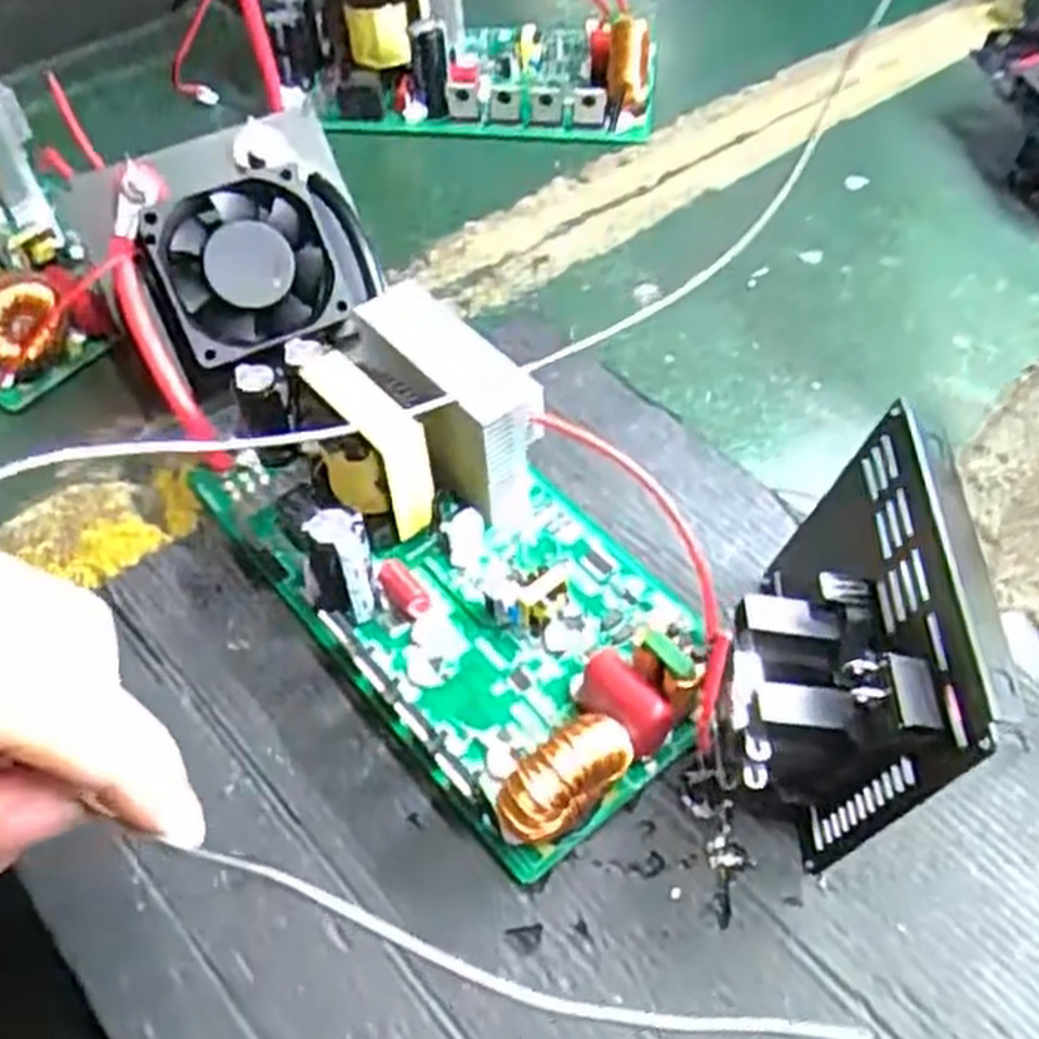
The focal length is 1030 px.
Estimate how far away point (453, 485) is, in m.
0.31
